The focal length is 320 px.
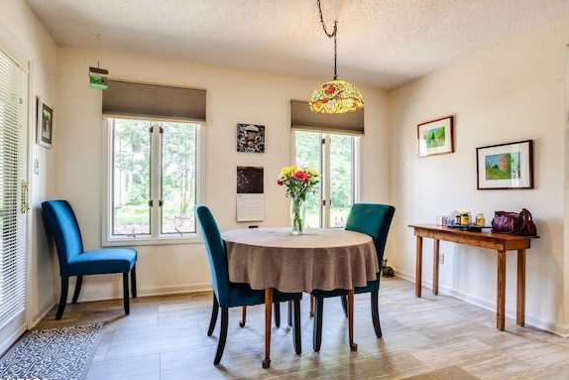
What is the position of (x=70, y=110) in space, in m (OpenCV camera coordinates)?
(-2.19, -0.81, 3.19)

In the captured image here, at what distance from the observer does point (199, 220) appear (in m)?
2.10

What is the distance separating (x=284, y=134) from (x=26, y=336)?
313 cm

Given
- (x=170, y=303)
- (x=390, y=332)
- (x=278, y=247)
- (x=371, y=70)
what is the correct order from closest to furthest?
(x=278, y=247) → (x=390, y=332) → (x=170, y=303) → (x=371, y=70)

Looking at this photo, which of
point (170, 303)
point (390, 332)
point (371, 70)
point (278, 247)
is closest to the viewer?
point (278, 247)

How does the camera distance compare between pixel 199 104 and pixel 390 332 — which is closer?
pixel 390 332

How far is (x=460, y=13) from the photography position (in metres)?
2.62

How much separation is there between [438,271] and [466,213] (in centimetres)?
86

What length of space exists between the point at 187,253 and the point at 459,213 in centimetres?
296

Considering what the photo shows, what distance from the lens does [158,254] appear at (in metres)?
3.47

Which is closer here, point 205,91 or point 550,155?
point 550,155

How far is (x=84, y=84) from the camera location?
10.6 ft

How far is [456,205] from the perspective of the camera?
3.61m

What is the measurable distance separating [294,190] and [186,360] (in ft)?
4.70

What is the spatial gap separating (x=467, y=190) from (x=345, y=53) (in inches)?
77.6

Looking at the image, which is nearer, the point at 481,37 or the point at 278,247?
the point at 278,247

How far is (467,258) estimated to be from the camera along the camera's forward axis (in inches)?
136

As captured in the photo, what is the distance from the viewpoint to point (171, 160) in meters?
3.57

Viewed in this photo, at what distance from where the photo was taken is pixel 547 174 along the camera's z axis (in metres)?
2.73

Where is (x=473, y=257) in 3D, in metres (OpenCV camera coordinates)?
(1.99, 0.71, 3.39)

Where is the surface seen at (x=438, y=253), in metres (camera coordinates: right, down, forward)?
(1.73, 0.71, 3.61)

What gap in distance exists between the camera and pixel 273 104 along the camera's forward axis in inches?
156

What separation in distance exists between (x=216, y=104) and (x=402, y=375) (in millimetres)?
3150
